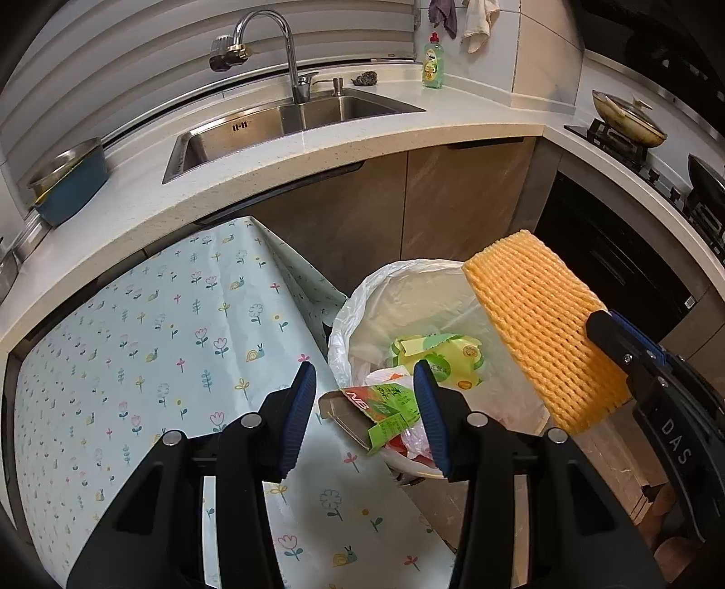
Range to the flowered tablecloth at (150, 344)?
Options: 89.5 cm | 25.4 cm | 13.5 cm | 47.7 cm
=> 25.4 cm
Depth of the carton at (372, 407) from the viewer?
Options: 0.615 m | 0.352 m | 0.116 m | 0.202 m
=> 0.202 m
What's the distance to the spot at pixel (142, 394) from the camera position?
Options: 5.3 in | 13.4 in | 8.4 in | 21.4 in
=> 8.4 in
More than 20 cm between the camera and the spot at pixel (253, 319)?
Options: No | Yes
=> Yes
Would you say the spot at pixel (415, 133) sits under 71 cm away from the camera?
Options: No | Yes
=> Yes
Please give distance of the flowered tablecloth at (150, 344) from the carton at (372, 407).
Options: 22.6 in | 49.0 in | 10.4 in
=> 10.4 in
